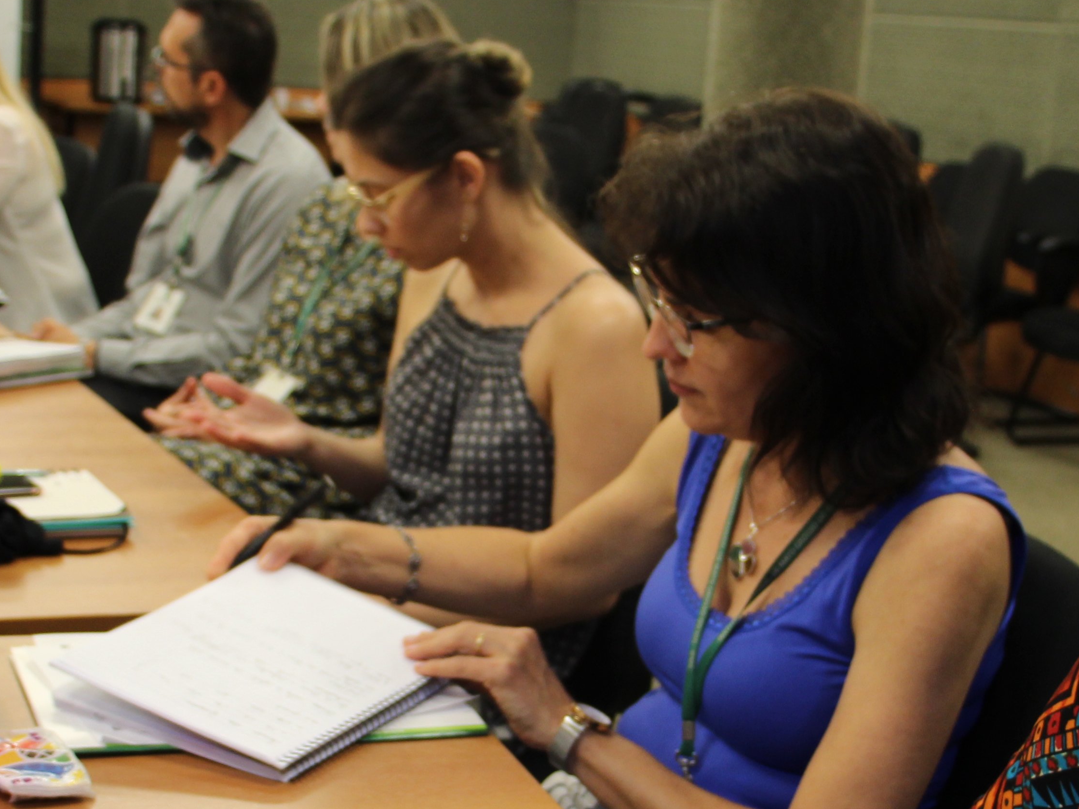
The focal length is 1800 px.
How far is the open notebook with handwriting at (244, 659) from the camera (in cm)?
168.4
